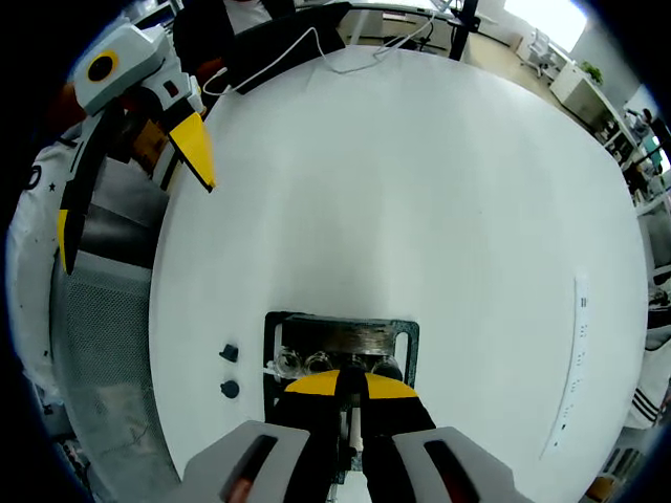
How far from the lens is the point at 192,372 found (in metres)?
0.184

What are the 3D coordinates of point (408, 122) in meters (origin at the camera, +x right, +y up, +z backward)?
(0.079, 0.182, -0.230)

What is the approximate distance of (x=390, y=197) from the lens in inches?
8.30

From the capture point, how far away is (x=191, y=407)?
176mm

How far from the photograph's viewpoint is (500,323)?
18.4 centimetres

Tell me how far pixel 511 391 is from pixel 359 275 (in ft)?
0.720

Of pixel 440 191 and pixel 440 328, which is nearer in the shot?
pixel 440 328

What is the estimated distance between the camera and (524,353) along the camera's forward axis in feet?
0.574

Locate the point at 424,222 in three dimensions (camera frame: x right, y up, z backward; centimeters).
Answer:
(7.6, 4.3, -20.5)

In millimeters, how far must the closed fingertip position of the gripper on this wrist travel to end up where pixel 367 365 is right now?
19

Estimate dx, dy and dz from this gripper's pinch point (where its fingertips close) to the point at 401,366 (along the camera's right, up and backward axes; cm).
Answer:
(4.5, -2.7, -5.5)

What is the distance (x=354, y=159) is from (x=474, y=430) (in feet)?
1.070

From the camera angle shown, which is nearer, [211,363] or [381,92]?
[211,363]

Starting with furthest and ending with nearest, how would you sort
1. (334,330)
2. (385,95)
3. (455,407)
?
(385,95) → (455,407) → (334,330)

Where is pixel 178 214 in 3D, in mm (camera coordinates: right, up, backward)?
(-213, 66, -220)

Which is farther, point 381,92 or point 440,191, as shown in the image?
point 381,92

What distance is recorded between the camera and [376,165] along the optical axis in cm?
21.9

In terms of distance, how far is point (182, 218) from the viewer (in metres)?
0.218

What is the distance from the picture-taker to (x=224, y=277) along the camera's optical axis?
202 millimetres

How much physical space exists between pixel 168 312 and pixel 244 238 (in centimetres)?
13.6

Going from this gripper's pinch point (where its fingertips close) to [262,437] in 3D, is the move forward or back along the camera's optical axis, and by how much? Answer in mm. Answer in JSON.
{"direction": "back", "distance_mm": 75}

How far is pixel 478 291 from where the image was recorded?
19.1cm

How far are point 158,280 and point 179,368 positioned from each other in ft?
0.364

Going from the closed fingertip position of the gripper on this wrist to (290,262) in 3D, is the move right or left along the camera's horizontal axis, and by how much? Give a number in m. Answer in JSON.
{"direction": "left", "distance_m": 0.055}

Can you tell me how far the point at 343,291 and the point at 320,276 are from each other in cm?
2.5

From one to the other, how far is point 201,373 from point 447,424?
26.4 centimetres

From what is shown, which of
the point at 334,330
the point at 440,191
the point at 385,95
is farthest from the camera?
the point at 385,95
